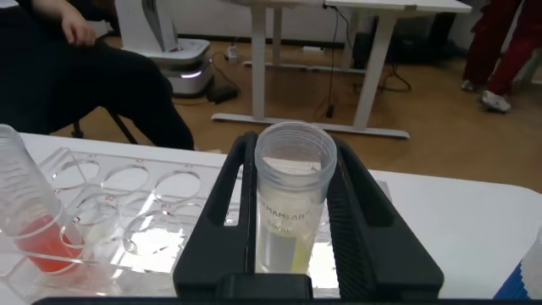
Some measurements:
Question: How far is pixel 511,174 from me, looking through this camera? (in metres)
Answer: 1.380

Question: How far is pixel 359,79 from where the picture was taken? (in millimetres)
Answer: 2278

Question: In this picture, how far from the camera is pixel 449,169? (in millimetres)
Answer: 1396

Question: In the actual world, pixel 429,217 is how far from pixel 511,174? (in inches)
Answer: 61.8

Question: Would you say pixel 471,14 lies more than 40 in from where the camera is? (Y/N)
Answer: Y

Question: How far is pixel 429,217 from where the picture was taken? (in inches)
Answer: 9.7

